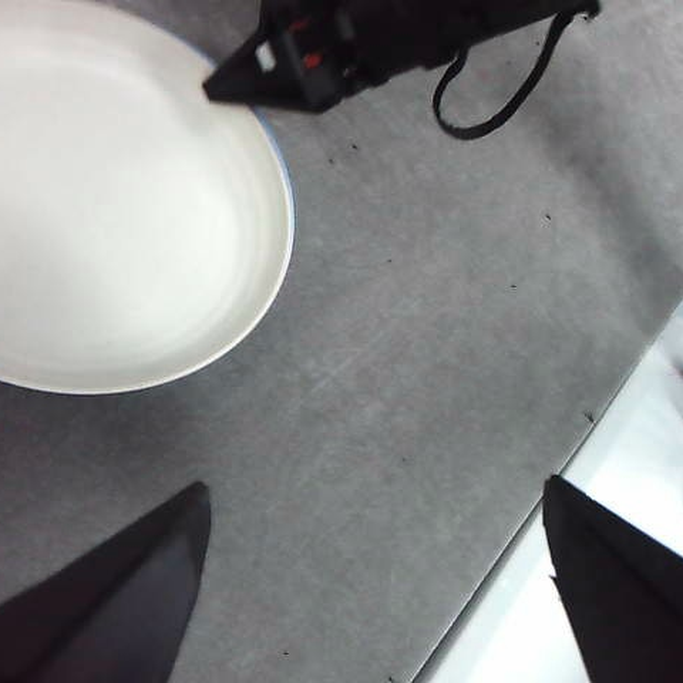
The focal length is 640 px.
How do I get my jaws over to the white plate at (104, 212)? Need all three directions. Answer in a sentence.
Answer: The TCP reaches the white plate at (104, 212) after a tool-frame translation of 0.137 meters to the left, 0.019 meters up and 0.219 meters forward.
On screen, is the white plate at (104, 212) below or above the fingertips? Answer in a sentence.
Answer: The white plate at (104, 212) appears above the fingertips in the photo.
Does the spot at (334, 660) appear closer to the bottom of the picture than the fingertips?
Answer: Yes.
